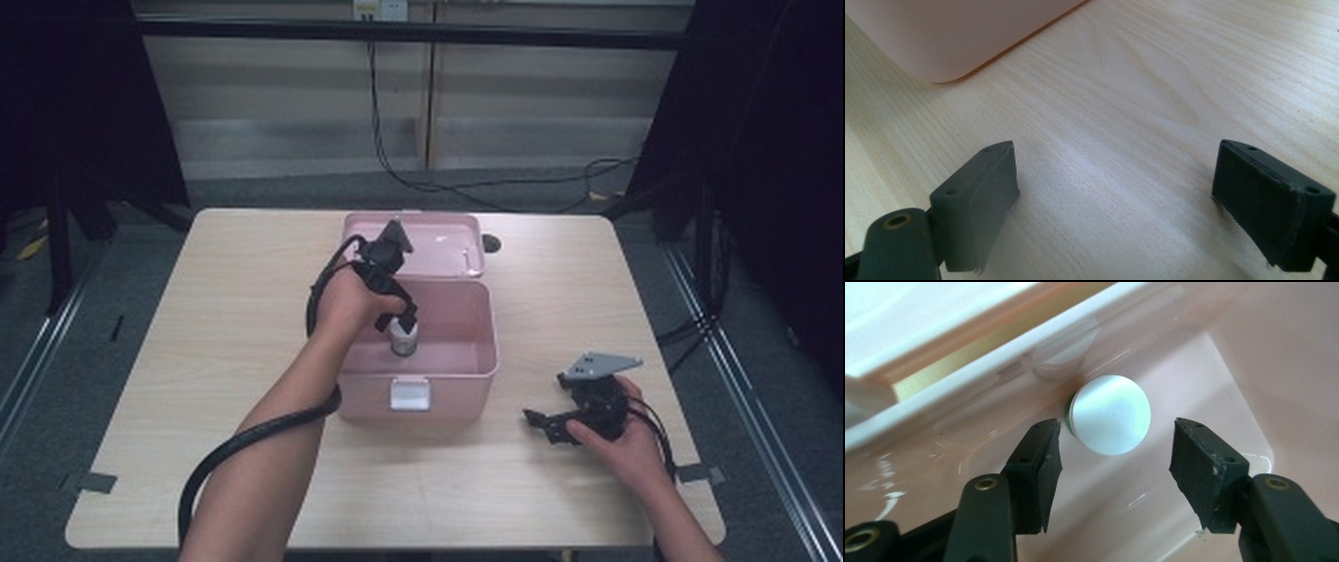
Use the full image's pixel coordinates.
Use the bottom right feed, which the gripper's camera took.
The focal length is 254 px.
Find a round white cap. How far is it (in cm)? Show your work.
Location: (1110, 415)
Edges: (1082, 387), (1139, 444)
Span in the image = √((1139 - 1082)² + (444 - 387)²) = 81 px
Physical span ≈ 4.0 cm
Distance = focal length · physical span / span in the image = 254 · 4.0 / 81 = 12.5 cm
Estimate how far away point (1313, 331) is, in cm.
13.2
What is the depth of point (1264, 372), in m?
0.172
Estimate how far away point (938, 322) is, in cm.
16.3
